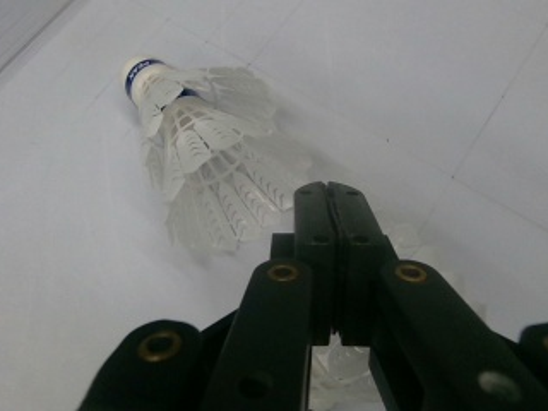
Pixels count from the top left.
Which object, the spot at pixel (302, 23) or the spot at pixel (127, 327), has more distance to the camera?
spot at pixel (302, 23)

What depth would a depth sensor at the camera report for the spot at pixel (166, 24) (inches)? Just the number.
8.6

Give the 3D distance separating the spot at pixel (110, 213) and the spot at pixel (69, 199). I need it in inches. Just the number.
1.0

Between the spot at pixel (93, 199) and the spot at pixel (166, 24), how far is it (inches)? Just the number.
4.3

How much distance lies between the spot at pixel (302, 23) and the spot at pixel (127, 327), point to point (inches)? Just the number.
7.1

Depth-wise, the spot at pixel (98, 23) or the spot at pixel (110, 213): which comes first?
spot at pixel (110, 213)

What's the depth to the spot at pixel (69, 199) (inches)? Just the number.
7.6

